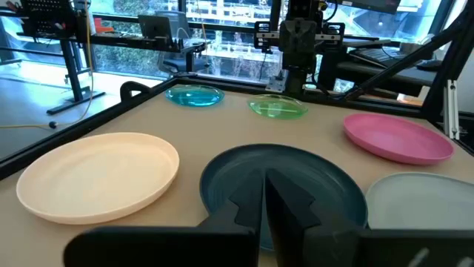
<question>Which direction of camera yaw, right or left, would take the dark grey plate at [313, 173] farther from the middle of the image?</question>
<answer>Left</answer>
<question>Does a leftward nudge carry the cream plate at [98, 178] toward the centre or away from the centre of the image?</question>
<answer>Away from the centre</answer>
